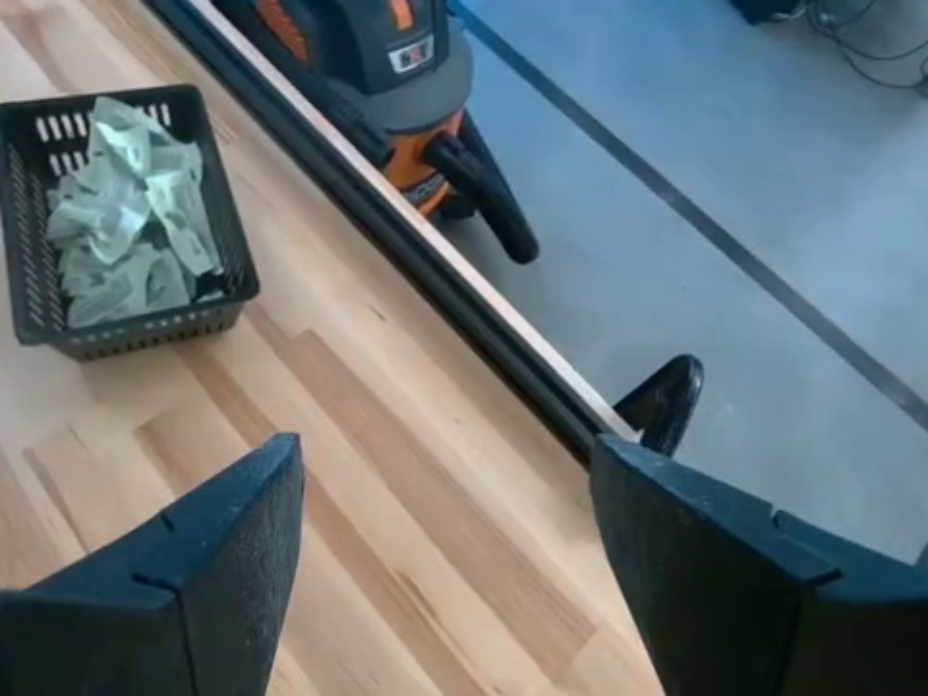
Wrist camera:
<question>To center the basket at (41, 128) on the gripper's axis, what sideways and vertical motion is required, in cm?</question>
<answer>21.5 left, 4.8 up</answer>
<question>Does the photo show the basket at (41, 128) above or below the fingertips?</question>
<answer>above</answer>
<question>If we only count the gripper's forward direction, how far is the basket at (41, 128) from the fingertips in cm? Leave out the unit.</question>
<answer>28.1</answer>
